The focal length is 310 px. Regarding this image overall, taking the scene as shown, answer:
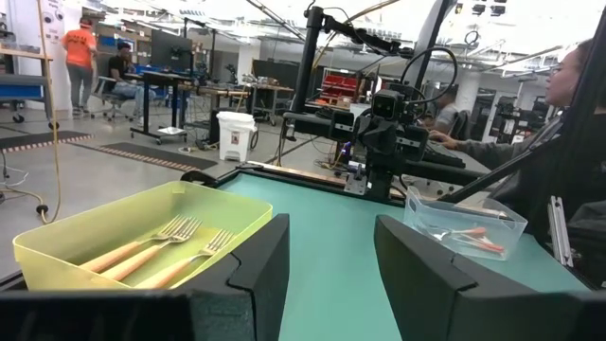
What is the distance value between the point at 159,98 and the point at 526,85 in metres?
6.054

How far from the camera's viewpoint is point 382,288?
16.51 inches

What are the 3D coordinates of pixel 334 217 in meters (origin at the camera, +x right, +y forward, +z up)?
(0.060, 0.631, -0.090)

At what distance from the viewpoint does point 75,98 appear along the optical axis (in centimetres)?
486.0

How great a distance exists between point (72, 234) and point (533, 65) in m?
6.356

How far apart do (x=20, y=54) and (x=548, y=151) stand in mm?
5039

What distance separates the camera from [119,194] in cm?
265.3

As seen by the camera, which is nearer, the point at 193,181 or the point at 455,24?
the point at 193,181

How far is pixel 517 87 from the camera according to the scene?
5.212 meters

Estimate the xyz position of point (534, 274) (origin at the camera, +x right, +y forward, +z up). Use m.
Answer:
(0.394, 0.522, -0.173)

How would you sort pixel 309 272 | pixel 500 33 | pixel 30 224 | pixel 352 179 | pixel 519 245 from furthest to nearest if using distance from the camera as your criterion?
pixel 500 33 → pixel 30 224 → pixel 352 179 → pixel 519 245 → pixel 309 272

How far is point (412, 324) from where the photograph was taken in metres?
0.078

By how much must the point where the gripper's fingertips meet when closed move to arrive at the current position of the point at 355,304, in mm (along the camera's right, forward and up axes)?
(52, 269, -143)

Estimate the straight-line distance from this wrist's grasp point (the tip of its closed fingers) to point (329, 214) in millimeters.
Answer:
535

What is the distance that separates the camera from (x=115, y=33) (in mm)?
5020

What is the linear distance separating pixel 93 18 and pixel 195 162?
3.458 metres

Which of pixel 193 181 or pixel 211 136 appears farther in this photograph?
pixel 211 136

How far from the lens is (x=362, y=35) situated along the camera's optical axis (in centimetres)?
121.1

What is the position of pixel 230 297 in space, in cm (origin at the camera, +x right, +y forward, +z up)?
(-1.2, 4.7, -1.9)

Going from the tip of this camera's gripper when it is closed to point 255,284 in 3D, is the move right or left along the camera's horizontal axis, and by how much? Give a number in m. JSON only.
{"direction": "left", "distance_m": 0.020}

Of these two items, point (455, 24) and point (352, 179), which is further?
point (455, 24)

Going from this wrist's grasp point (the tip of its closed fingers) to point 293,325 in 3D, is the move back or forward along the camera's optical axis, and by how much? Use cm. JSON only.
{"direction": "forward", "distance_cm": 22.1}

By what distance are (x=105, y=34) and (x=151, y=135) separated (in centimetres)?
209.2

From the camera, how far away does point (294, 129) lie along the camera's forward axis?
1.203m

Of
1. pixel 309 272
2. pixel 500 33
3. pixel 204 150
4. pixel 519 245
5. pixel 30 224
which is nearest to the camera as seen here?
pixel 309 272

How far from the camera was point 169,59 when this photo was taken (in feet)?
13.967

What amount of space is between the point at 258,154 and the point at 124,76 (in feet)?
7.278
